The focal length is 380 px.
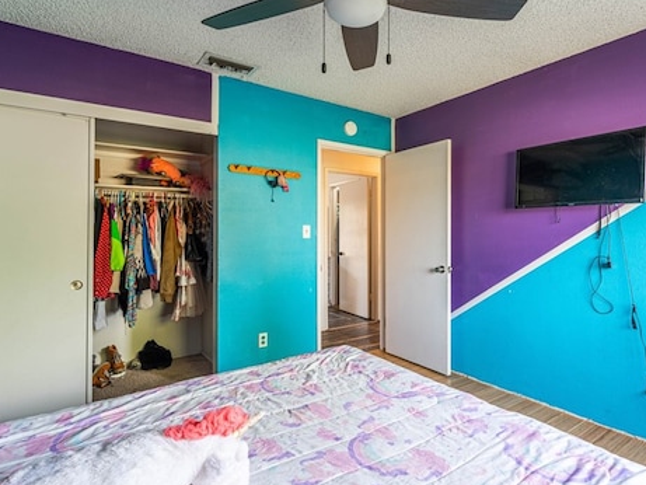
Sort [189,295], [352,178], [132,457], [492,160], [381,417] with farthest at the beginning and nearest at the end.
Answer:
[352,178] > [189,295] > [492,160] > [381,417] > [132,457]

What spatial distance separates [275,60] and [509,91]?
171cm

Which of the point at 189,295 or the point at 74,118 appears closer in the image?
the point at 74,118

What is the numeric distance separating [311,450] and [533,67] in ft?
9.03

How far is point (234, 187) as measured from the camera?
296 centimetres

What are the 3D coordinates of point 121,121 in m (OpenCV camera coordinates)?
(-1.28, -0.78, 2.56)

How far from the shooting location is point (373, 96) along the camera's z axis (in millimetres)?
3141

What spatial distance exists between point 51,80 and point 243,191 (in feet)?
4.20

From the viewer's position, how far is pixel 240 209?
9.80 ft

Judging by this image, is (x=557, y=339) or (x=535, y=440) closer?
(x=535, y=440)

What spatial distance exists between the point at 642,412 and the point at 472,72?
7.94 ft

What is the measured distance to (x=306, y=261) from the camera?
327 cm

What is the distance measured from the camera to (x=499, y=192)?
2766 millimetres

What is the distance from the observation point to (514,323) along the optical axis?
2663 millimetres

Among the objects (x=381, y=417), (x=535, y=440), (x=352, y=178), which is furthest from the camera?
(x=352, y=178)

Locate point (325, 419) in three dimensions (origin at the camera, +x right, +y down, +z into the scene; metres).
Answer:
(0.02, 0.60, 1.28)

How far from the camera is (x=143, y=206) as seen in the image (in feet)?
10.7

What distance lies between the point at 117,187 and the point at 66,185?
839mm

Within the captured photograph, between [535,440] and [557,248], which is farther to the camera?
[557,248]

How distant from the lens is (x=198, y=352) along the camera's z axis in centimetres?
377

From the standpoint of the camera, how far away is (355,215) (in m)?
5.34

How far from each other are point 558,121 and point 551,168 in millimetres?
328

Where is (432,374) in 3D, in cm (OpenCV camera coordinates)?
(94, 113, 312)
